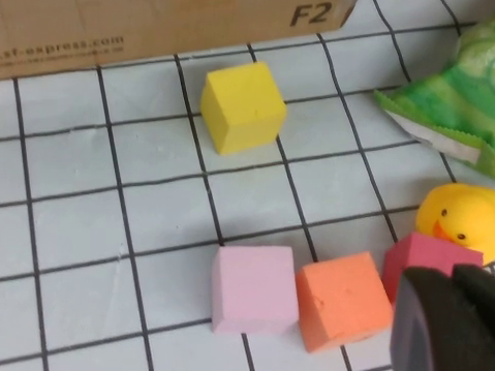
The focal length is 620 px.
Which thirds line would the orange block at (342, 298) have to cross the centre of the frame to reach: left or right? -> left
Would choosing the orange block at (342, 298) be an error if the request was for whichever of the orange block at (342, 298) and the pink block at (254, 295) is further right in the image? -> no
